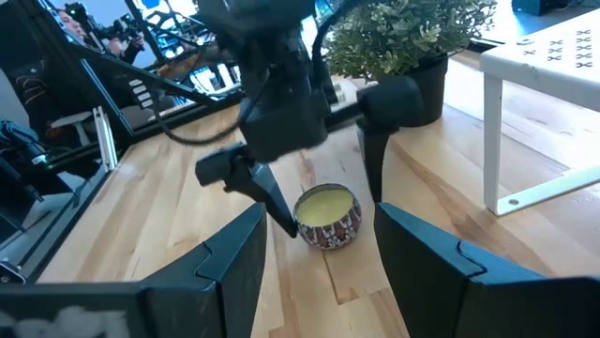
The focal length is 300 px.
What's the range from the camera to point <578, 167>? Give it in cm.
26.6cm from the camera.
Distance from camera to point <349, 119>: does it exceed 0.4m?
No.
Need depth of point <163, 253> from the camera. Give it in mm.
It's about 352mm away.
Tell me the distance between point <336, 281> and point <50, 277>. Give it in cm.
That's roughly 37.5cm.
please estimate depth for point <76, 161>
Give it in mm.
Point <76, 161> sits about 737mm away.
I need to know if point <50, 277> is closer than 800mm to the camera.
Yes.
